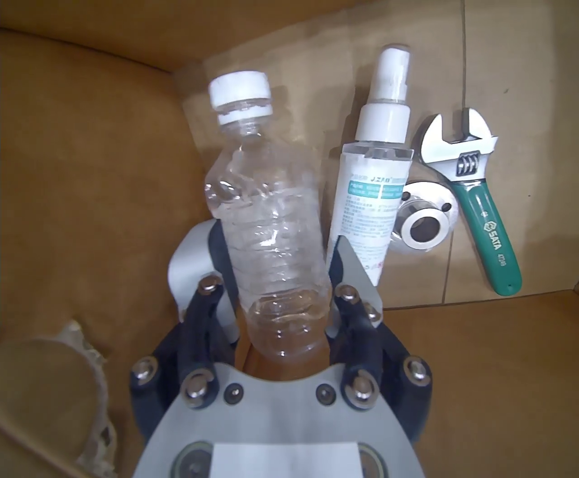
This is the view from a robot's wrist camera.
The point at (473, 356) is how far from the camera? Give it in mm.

It's roughly 141 mm from the lens.

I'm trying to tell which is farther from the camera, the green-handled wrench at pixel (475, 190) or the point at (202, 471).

The green-handled wrench at pixel (475, 190) lies farther out.

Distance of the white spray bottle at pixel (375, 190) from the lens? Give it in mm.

118 mm from the camera.

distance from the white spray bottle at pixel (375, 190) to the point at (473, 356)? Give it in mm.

About 138 mm apart.

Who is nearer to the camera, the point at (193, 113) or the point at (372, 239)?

The point at (372, 239), it seems.

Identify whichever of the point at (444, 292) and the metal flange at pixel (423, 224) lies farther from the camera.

My answer is the point at (444, 292).

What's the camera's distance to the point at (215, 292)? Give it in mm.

Approximately 89 mm.

